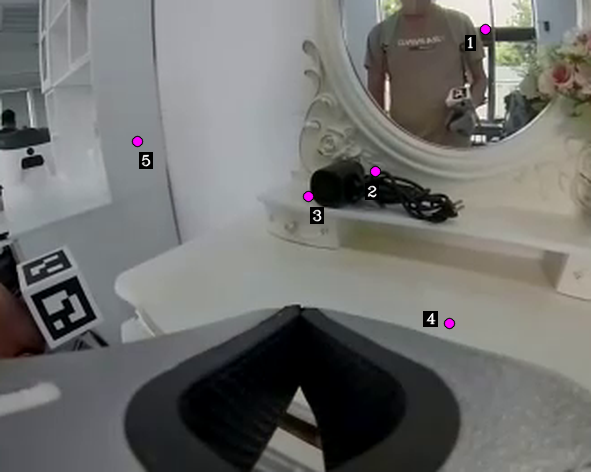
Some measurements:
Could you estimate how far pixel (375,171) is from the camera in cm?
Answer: 45.2 cm
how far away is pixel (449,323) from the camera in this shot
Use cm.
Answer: 34.0 cm
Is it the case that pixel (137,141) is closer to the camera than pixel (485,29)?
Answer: no
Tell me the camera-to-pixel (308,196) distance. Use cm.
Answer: 53.1 cm
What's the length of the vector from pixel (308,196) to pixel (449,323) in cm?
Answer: 32.7 cm
